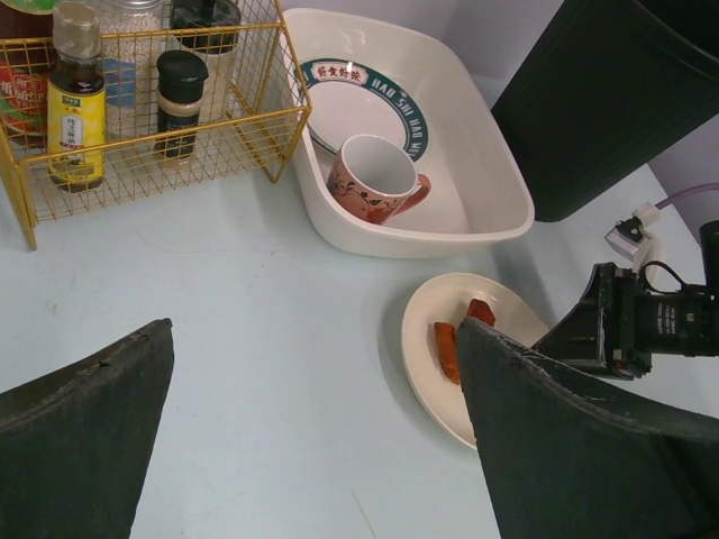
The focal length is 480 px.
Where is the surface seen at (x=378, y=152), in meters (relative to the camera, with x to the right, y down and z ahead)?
(0.017, -0.119, 0.494)

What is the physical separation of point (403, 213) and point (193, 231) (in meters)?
0.256

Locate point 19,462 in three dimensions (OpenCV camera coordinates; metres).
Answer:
(-0.052, 0.030, 0.069)

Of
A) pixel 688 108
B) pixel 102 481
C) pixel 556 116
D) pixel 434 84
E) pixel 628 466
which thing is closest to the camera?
pixel 628 466

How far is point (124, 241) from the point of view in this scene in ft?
1.424

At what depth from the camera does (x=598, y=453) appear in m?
0.077

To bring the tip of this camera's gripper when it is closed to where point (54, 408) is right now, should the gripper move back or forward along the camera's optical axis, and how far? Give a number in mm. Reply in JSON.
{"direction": "back", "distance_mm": 69}

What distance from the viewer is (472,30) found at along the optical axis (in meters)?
0.786

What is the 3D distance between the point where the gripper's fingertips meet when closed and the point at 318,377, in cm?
30.7

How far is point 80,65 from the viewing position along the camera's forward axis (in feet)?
1.056

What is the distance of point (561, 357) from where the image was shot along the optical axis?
0.496 metres

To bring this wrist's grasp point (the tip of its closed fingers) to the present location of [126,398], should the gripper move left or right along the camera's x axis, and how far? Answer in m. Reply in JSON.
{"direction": "left", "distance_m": 0.040}

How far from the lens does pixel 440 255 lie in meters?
0.544

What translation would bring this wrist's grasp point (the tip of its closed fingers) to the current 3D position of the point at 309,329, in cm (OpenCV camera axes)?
(-3.5, 3.9, 31.7)

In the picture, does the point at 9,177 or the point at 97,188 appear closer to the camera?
the point at 9,177

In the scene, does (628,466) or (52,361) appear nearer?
(628,466)

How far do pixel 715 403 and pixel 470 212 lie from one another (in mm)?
390

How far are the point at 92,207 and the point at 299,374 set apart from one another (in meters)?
0.252

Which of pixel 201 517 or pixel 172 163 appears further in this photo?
pixel 172 163

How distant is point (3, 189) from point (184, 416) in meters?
0.267

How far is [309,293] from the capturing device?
0.487m

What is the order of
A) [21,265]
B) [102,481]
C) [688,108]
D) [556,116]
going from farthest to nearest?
[556,116] → [688,108] → [21,265] → [102,481]

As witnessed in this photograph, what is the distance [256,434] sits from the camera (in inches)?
15.55

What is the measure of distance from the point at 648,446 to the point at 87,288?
16.98 inches

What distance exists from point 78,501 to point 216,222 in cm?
42.0

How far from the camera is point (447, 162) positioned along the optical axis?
26.82 inches

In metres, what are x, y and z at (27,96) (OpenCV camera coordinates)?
(-0.264, -0.138, 0.360)
